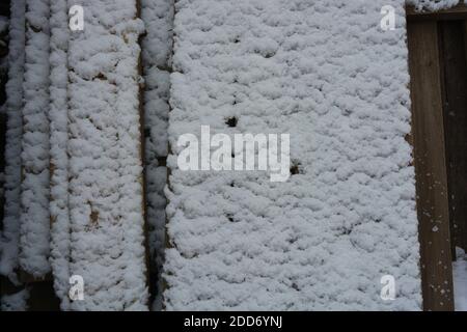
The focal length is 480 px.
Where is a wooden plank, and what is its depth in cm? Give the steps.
Pixel: (431, 166)
Endpoints: (422, 21), (439, 309)
Size in the image = √((439 − 422)² + (309 − 21)²) = 289 px
Actual size ≈ 95.0 cm
Depth = focal length × actual size / size in the image = 480 × 95.0 / 289 = 157.8 cm
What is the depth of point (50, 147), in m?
1.567
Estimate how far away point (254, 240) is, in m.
1.458
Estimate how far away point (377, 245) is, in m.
1.448
